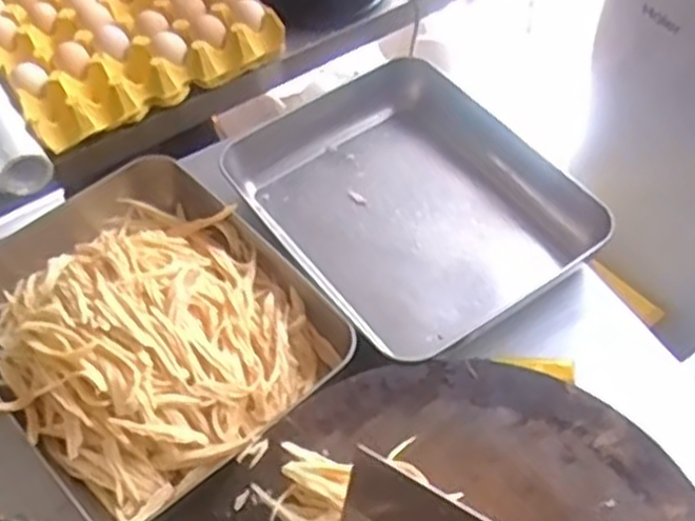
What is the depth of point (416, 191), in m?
0.719
